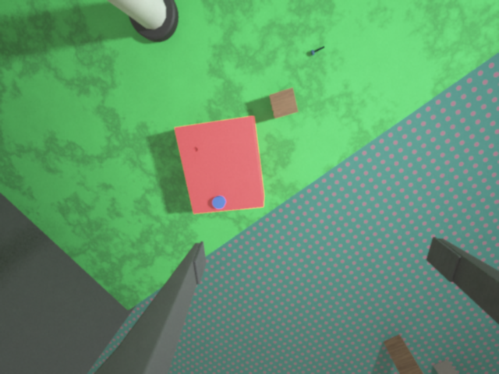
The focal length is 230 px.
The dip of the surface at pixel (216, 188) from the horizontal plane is 0 deg.
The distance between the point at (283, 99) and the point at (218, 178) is 18.9 centimetres.
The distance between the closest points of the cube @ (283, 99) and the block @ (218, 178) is 3.9 centimetres.
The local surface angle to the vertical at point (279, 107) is 90 deg.
